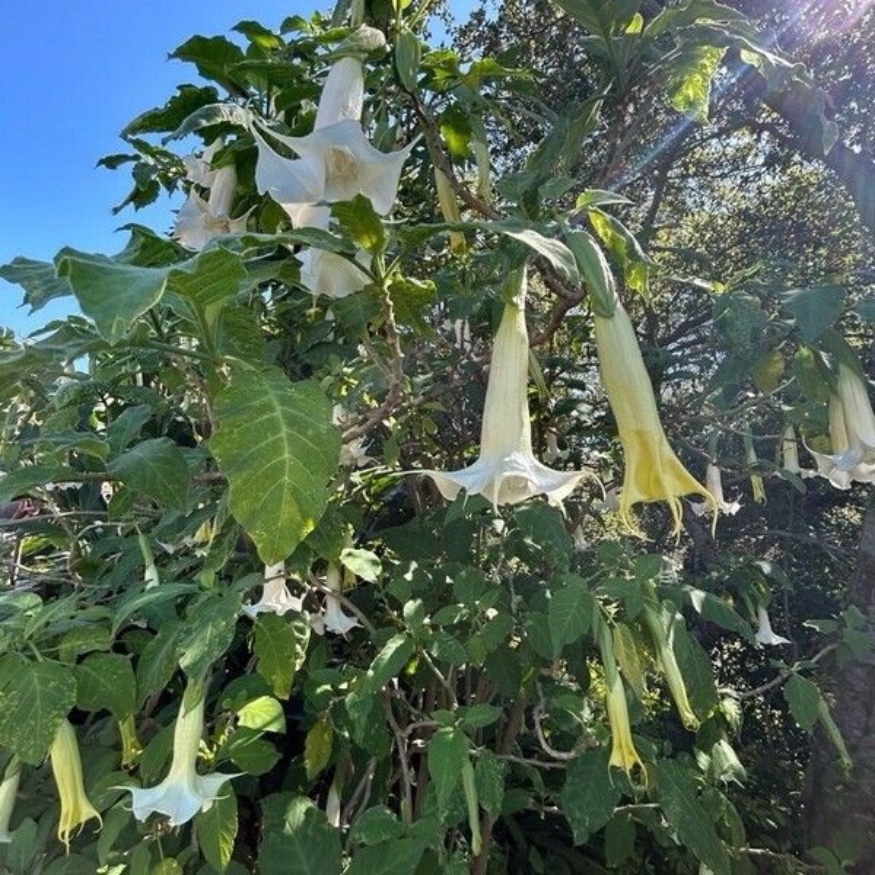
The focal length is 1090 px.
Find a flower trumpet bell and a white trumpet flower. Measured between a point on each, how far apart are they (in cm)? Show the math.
Flower trumpet bell: pixel (639, 425), depth ≈ 104.3 cm
White trumpet flower: pixel (508, 430), depth ≈ 111.2 cm
Offset across the image ≈ 12.2 cm
Depth offset = 111.2 - 104.3 = 6.9 cm
Straight-line distance = √(offset across the image² + depth offset²) = √(12.2² + 6.9²) = 14.0 cm
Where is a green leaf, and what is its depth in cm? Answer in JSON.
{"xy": [274, 457], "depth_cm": 96.3}
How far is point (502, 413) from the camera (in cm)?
111.7
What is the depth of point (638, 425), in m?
1.043
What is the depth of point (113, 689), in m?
1.300
